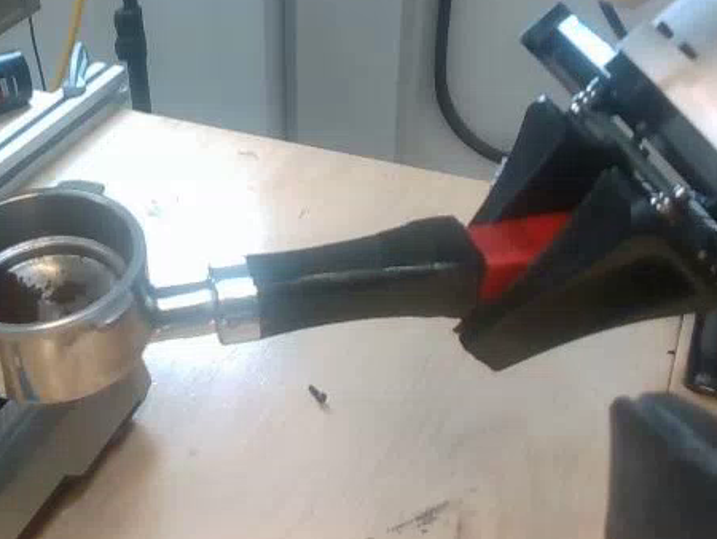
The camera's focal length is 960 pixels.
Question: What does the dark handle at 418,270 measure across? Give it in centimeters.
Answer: 2.6 centimeters

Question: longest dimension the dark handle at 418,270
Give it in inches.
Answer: 2.7 inches

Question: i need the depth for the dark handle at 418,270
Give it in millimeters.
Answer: 294 millimeters

